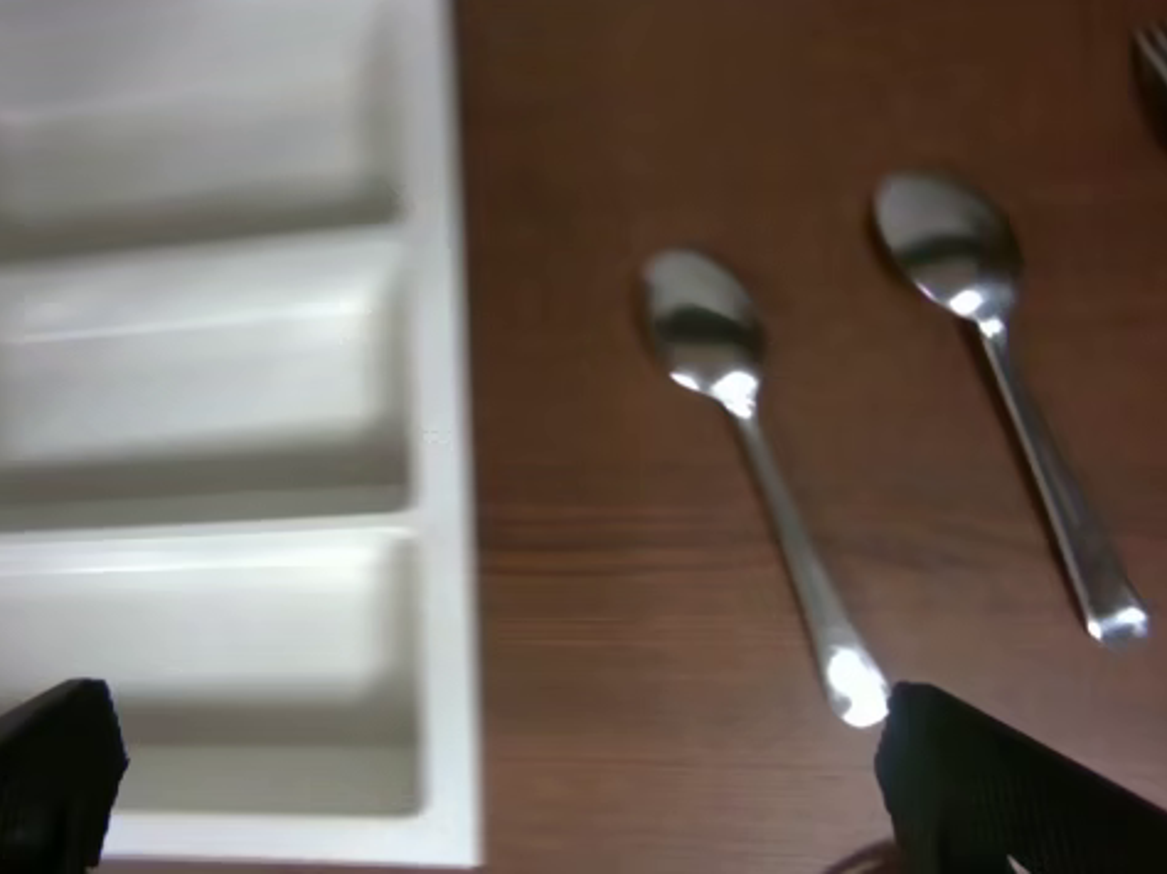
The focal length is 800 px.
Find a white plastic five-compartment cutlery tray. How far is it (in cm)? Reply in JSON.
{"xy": [89, 459], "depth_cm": 34.6}
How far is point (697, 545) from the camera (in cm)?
30.7
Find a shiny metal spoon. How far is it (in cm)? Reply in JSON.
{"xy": [707, 336], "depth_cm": 31.1}
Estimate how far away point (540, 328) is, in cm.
32.4
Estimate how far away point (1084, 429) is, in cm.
29.0
